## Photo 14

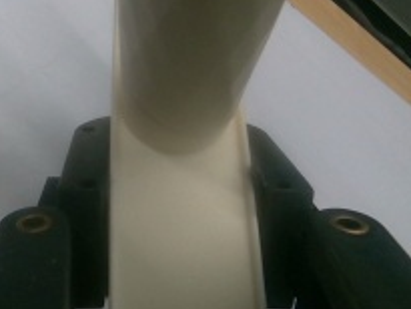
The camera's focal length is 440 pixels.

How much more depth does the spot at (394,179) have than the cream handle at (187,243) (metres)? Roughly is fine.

Approx. 0.24 m.

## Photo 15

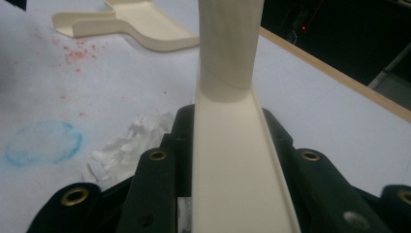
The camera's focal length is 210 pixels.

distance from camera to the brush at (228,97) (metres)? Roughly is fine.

Approx. 0.10 m.

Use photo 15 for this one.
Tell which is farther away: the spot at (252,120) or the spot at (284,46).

The spot at (284,46).

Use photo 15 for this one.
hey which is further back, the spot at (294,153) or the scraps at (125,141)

The scraps at (125,141).

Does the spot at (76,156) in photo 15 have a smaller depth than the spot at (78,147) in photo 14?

No.

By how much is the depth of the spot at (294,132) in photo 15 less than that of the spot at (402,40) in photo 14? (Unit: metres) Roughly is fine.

1.42 m.

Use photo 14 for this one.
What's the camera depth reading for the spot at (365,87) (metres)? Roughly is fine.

Approx. 0.36 m.

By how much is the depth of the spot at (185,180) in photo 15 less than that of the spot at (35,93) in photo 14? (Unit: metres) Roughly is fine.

0.13 m.

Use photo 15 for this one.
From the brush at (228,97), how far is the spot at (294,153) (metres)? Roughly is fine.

Approx. 0.04 m.

